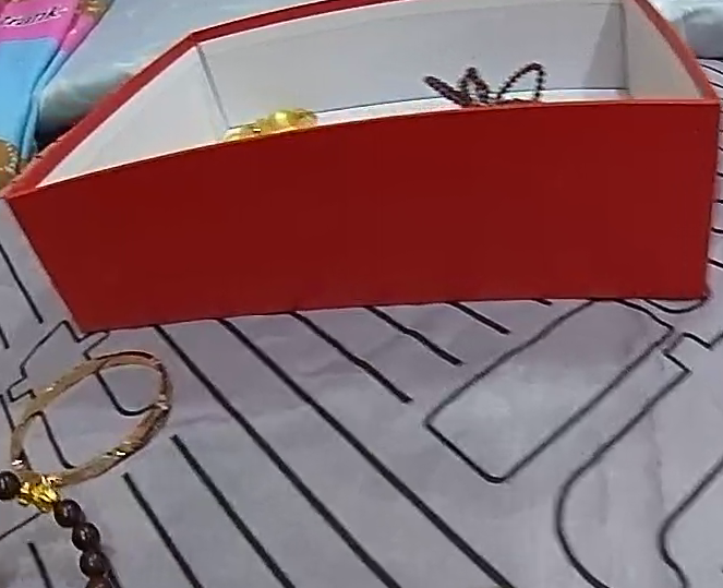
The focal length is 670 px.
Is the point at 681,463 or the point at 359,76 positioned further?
the point at 359,76

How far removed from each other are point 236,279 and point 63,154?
3.78 inches

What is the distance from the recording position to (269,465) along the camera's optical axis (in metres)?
0.18

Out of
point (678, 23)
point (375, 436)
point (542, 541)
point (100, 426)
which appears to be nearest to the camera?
point (542, 541)

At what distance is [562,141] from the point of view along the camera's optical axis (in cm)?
16.9

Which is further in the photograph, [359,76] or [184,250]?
[359,76]

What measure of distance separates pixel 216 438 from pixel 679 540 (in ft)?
0.42

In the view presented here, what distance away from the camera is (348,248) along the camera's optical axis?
20.6 cm

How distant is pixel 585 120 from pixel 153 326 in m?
0.16

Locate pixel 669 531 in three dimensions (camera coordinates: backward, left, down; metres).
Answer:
(-0.135, -0.070, 0.051)

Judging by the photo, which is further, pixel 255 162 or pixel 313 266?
pixel 313 266

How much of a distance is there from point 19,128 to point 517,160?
438 millimetres

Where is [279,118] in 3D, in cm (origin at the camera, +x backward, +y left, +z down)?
(-36.0, 4.4, -9.7)

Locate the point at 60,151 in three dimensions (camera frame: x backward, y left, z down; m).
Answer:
(-0.246, 0.117, -0.062)

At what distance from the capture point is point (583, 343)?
0.19 meters

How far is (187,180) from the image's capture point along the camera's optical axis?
0.649 feet

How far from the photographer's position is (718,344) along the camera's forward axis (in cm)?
17.5

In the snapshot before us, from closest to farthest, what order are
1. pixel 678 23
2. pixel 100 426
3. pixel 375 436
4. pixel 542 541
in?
pixel 542 541, pixel 375 436, pixel 100 426, pixel 678 23

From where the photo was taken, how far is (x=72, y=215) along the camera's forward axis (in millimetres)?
214

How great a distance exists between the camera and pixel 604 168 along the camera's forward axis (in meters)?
0.17

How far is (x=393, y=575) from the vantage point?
0.14 m

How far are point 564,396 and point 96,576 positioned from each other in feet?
0.44

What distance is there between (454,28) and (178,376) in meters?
0.22
